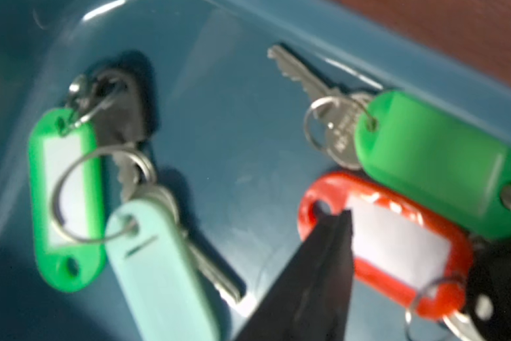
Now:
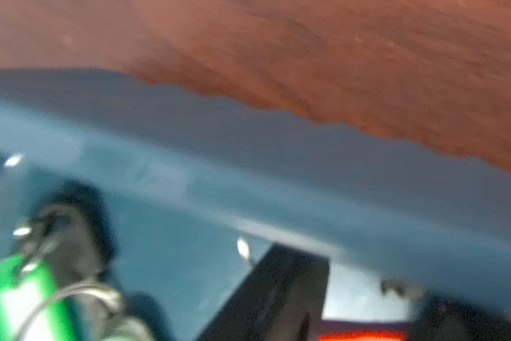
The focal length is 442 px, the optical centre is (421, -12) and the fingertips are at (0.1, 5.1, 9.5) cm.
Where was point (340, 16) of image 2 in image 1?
out of view
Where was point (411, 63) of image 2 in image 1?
[463, 1]
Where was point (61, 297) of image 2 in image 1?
[101, 154]
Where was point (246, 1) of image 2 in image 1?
out of view
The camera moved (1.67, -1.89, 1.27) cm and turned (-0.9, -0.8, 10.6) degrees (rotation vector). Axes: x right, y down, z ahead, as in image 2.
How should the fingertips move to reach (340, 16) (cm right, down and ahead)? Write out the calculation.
Same point in image 1: out of view, so can't triangulate
Depth ~ 11.8 cm
Right of the camera = (x - centre x) * depth / focal length = (340 - 421) * 11.8 / 442 = -2.2 cm
Down from the camera = (y - centre y) * depth / focal length = (16 - (-12)) * 11.8 / 442 = 0.7 cm
From the fingertips = (right, down, depth) - fingertips = (-2.2, 0.7, 11.8) - (0.1, 5.1, 9.5) = (-2.3, -4.4, 2.3) cm
Between the fingers? no
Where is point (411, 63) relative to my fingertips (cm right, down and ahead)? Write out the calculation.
Same point in image 1: (463, 1)
Lens distortion: small
With the camera's turn undone = (463, 1) rotated by (0.9, 0.8, -10.6) degrees = (470, -14)
Shift in y = -14 - 63 = -77 px
Pixels from centre = -14 - (-12) = -2 px
Depth = (focal length * move down - pixels from centre * move ahead) / shift = (442 * (-1.89) - (-2) * 1.27) / (-77) = (-835.38 - (-2.54)) / (-77) = -832.84 / (-77) = 10.8 cm
Right of the camera = (x - centre x) * depth / focal length = (411 - 421) * 10.8 / 442 = -0.2 cm
Down from the camera = (y - centre y) * depth / focal length = (63 - (-12)) * 10.8 / 442 = 1.8 cm
From the fingertips = (right, down, depth) - fingertips = (-0.2, 1.8, 10.8) - (0.1, 5.1, 9.5) = (-0.3, -3.3, 1.3) cm
Between the fingers? no
